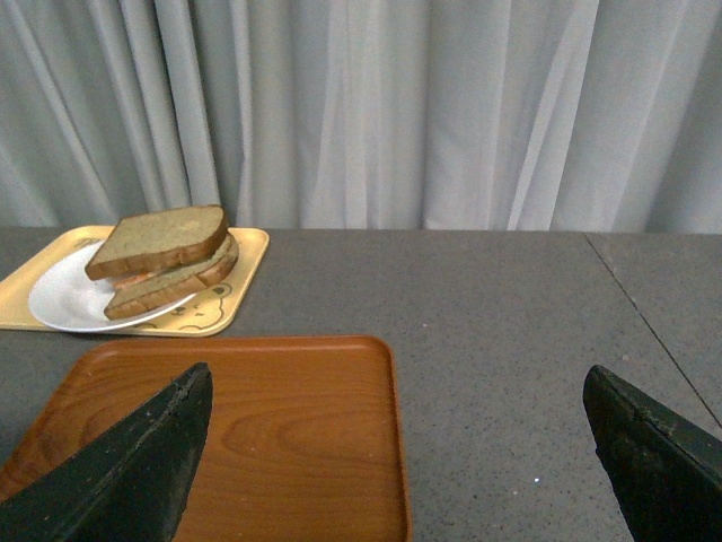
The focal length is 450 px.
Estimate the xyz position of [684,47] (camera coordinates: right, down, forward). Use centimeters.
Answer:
(37.9, -26.8, 52.3)

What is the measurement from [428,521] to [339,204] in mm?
445

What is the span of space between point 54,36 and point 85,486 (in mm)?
688

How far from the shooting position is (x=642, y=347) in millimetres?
459

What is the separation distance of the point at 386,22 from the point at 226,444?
0.487 metres

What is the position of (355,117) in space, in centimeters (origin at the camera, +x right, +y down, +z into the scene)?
(-0.7, -20.3, 57.6)

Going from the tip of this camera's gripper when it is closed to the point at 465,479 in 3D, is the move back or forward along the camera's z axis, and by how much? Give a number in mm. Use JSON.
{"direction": "forward", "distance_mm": 239}

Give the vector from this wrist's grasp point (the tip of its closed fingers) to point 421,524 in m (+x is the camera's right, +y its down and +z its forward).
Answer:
(0.034, 0.151, 0.211)

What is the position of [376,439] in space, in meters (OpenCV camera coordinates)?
(0.012, 0.134, 0.367)

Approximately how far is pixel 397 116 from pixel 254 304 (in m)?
0.310

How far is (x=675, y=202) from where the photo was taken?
64.3 cm

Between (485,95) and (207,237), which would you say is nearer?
(207,237)

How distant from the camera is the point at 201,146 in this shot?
61.3 cm

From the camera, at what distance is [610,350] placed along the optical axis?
0.454 m

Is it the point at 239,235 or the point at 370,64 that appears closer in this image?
the point at 370,64

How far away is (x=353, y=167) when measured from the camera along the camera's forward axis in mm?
616

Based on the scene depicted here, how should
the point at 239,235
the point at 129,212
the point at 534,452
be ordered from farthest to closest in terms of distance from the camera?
the point at 129,212 > the point at 239,235 > the point at 534,452

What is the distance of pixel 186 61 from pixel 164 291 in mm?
295

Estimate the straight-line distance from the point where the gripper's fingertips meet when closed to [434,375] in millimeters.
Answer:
339

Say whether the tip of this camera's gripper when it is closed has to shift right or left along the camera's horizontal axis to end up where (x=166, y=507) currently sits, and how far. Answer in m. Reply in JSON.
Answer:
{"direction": "left", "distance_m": 0.043}

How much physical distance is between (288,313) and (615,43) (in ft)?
1.582

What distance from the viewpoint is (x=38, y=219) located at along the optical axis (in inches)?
27.60

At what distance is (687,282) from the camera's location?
1.808 feet

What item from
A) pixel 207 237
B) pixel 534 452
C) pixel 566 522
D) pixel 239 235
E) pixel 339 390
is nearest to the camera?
pixel 566 522

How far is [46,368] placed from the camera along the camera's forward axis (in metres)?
0.444

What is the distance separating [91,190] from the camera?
65.9 cm

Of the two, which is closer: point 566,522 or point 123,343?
point 566,522
